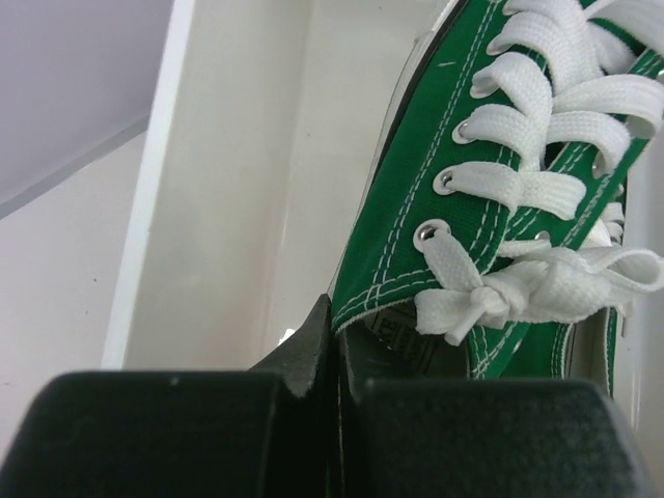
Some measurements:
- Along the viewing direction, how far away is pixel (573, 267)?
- About 10.2 cm
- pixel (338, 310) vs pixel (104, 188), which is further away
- Pixel (104, 188)
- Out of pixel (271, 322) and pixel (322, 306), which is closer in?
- Pixel (322, 306)
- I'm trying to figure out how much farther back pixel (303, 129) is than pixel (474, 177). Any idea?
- About 19.4 cm
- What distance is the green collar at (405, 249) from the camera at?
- About 11.2 cm
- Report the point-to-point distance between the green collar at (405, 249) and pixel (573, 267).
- About 4.2 cm
